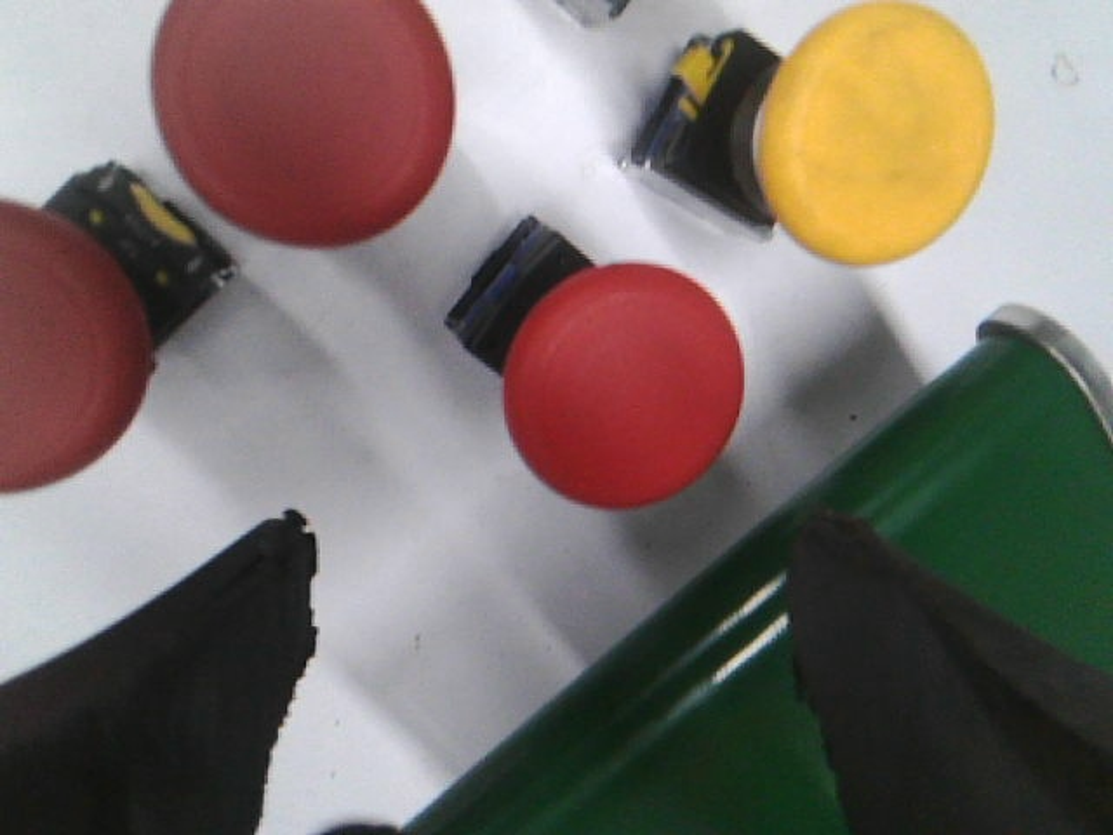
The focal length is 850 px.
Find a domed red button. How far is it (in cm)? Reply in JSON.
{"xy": [75, 338], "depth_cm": 11.0}
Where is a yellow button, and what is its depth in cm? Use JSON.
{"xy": [875, 134], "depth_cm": 12.8}
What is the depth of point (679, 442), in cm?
13.1
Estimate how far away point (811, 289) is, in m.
0.21
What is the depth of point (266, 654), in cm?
9.6
